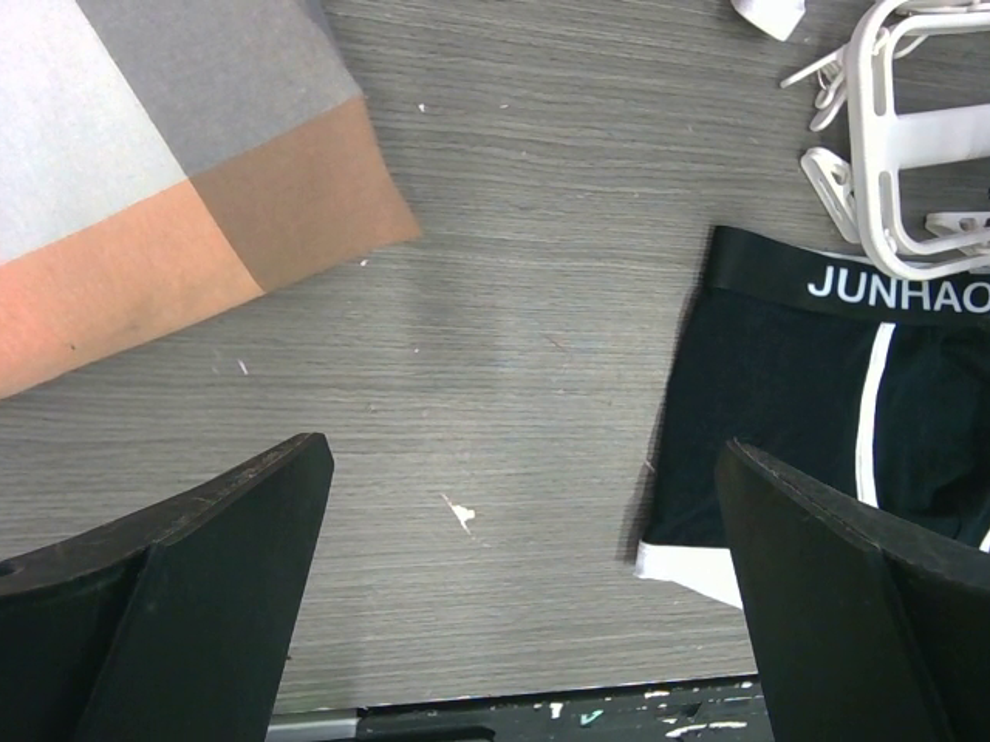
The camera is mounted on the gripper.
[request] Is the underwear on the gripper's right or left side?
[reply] Confirmed: right.
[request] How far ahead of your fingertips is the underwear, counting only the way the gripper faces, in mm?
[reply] 136mm or so.
